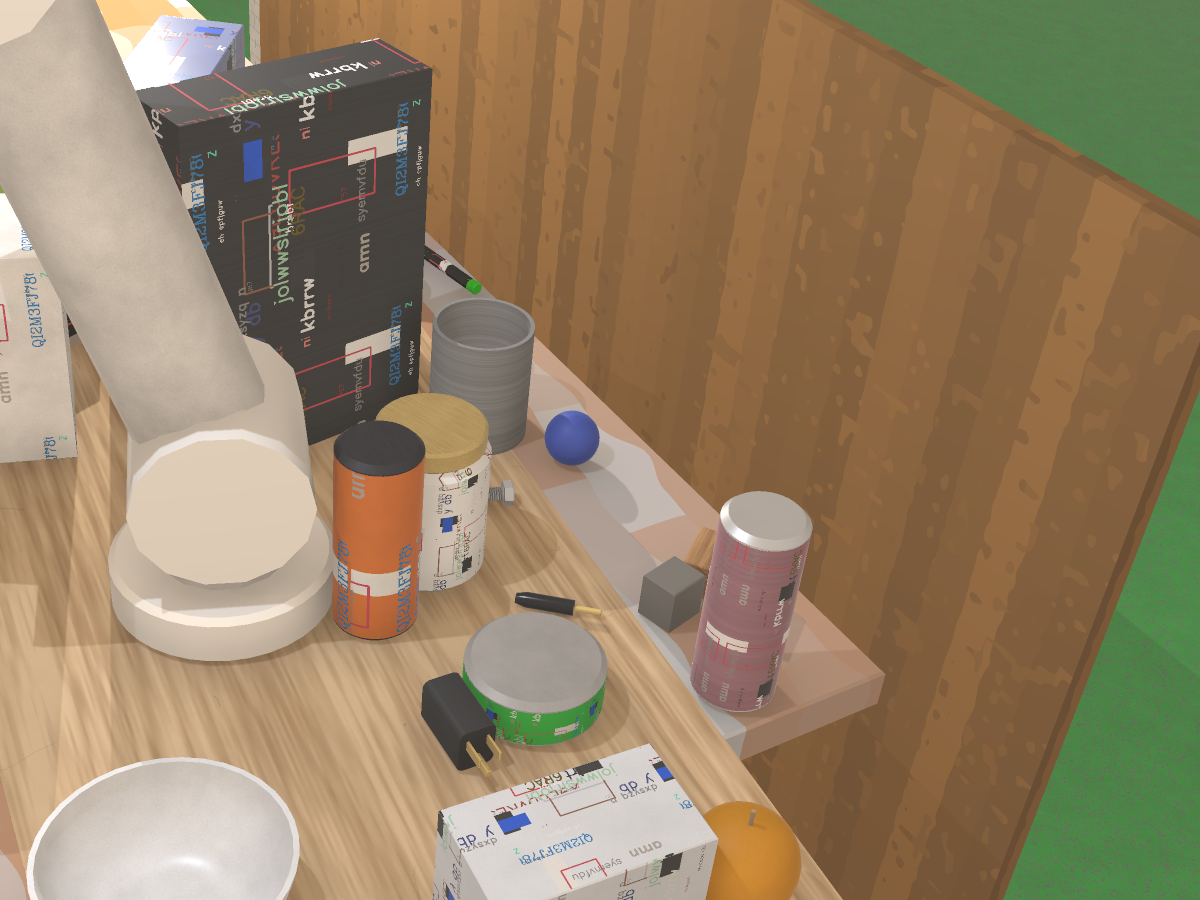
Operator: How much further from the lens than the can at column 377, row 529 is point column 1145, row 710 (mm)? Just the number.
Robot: 1467
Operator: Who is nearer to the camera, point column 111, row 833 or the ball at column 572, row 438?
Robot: point column 111, row 833
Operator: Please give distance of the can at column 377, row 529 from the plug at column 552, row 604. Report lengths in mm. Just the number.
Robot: 142
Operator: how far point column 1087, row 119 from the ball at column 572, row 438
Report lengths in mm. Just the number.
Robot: 3571
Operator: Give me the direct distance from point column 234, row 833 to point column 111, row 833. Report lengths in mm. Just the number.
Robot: 62
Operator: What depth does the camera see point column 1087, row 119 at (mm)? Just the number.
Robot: 4302
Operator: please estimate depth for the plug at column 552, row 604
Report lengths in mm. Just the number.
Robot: 1006
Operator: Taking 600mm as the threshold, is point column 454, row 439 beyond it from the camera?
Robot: yes
